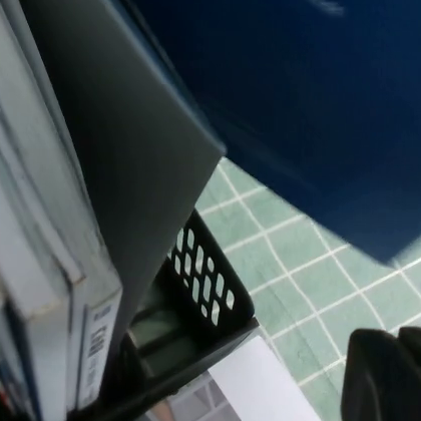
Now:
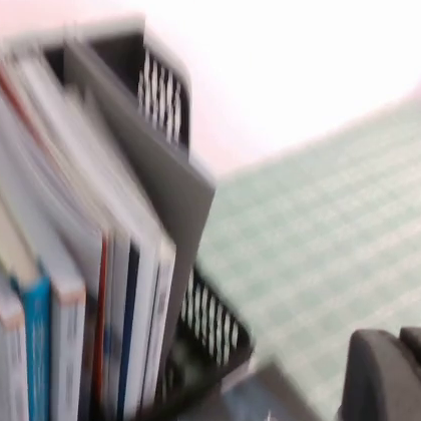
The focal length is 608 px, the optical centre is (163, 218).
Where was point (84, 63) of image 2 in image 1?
out of view
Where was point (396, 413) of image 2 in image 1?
on the gripper
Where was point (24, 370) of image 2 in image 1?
out of view
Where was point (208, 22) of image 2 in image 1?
out of view
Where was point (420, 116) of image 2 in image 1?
out of view
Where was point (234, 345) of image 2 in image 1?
[226, 301]
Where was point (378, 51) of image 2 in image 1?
out of view
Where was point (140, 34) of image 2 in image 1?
out of view
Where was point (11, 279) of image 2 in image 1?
out of view
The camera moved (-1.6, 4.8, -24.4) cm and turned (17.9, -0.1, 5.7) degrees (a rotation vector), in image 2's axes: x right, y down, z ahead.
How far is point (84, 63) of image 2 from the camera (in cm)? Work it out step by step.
In image 1: out of view, so can't triangulate
Depth by eye ~ 51.3 cm
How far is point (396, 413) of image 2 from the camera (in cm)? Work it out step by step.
In image 1: it moves with the camera, so can't triangulate
Depth by eye ~ 8.2 cm
